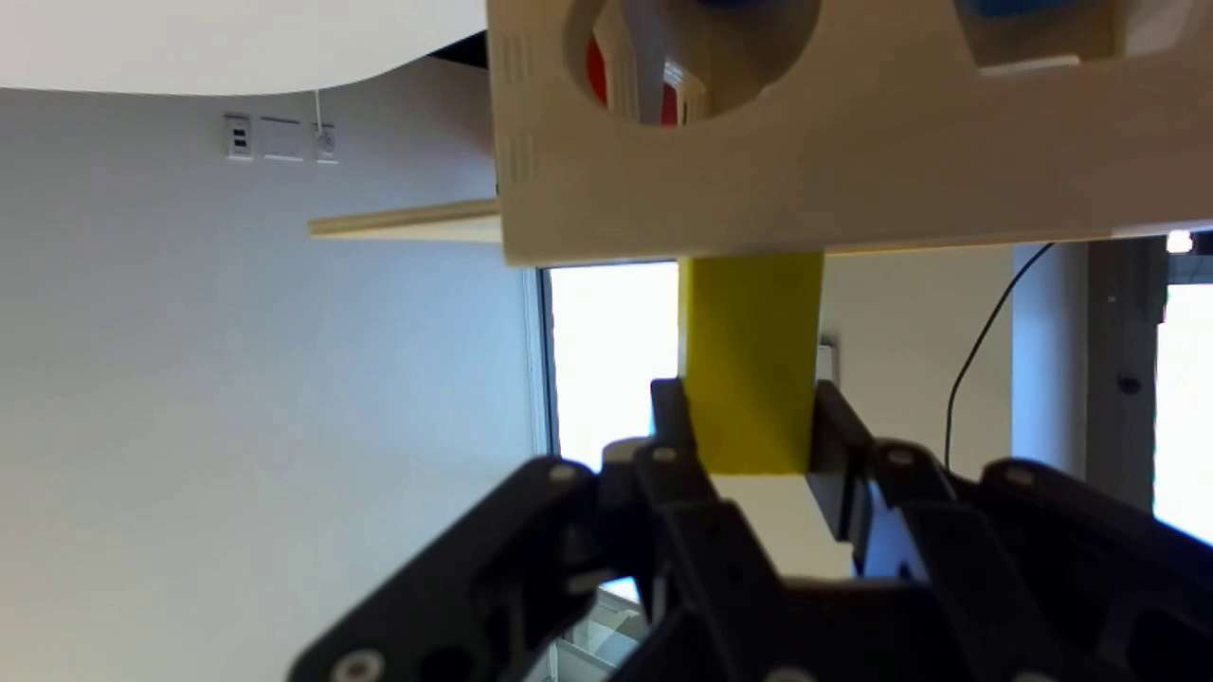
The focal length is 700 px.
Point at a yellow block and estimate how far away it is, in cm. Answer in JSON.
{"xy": [747, 295], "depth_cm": 15.0}
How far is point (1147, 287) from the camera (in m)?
1.404
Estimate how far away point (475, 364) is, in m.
2.573
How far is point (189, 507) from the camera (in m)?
1.949
